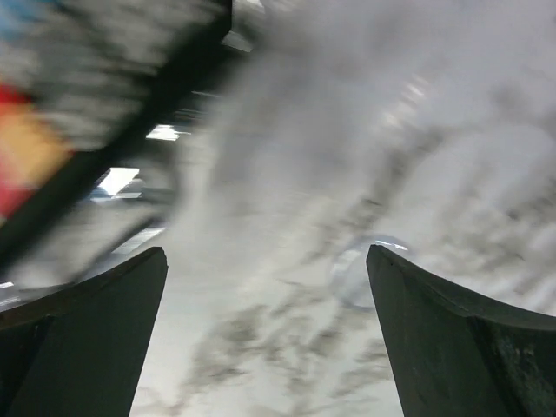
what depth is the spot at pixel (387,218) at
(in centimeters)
18.7 cm
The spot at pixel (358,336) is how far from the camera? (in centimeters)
22.5 cm
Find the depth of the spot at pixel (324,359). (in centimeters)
23.5 cm
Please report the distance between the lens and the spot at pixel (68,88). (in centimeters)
12.2 cm
